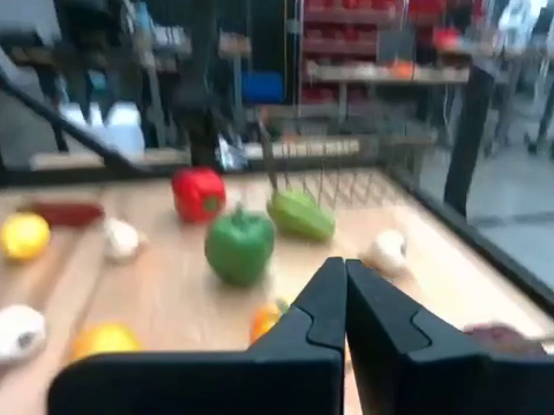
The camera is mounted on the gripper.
If the green pepper at (239, 242) tows the white garlic bulb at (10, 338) behind it, which way is the pair heading in the image, left or right? Answer: right
Scanning this photo from top to bottom, which do you reach first, the green pepper at (239, 242) or the white garlic bulb? Answer: the green pepper
In the camera's view, should the gripper head left or right to get from the green pepper at (239, 242) to the white garlic bulb? Answer: left
